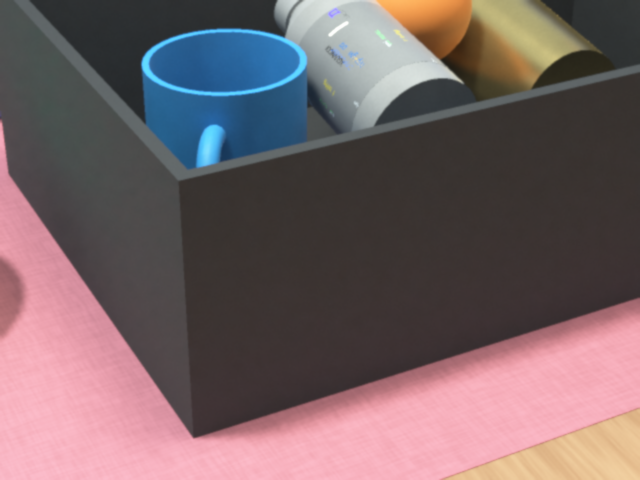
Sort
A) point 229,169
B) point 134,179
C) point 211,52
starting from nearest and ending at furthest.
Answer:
point 229,169
point 134,179
point 211,52

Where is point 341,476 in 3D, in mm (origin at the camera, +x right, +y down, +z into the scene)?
(9, 93, 554)

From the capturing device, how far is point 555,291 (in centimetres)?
63.6

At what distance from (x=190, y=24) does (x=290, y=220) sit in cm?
26.3

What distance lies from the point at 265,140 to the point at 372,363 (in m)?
0.11

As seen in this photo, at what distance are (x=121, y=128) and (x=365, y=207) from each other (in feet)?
0.34

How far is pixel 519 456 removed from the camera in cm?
56.6

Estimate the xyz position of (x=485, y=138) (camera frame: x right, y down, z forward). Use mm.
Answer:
(68, -42, 574)

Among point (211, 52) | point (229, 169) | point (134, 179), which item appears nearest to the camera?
point (229, 169)

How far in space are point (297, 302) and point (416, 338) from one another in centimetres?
6.8

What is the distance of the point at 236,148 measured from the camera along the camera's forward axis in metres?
0.63

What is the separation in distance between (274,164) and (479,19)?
0.868ft

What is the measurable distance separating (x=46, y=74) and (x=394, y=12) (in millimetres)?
181

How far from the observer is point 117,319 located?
2.092 feet

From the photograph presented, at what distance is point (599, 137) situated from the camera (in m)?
0.60

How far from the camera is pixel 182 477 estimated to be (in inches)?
21.80

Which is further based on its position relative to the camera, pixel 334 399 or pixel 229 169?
pixel 334 399

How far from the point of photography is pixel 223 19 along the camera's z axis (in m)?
0.78

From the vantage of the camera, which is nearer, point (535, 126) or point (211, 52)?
point (535, 126)

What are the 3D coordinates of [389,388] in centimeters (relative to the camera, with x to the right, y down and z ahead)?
(3.0, 6.4, 60.4)

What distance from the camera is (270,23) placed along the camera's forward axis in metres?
0.80

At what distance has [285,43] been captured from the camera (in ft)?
2.18
